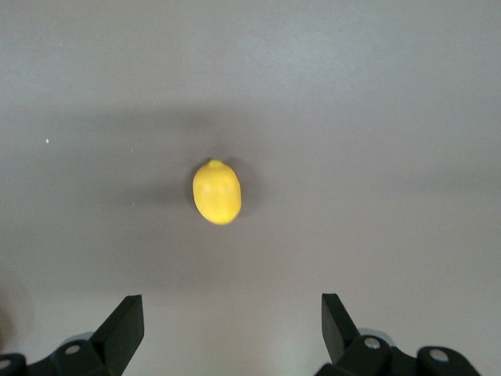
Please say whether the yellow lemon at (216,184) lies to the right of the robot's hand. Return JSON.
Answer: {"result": false}
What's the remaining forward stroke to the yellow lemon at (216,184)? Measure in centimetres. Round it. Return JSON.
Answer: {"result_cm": 23}
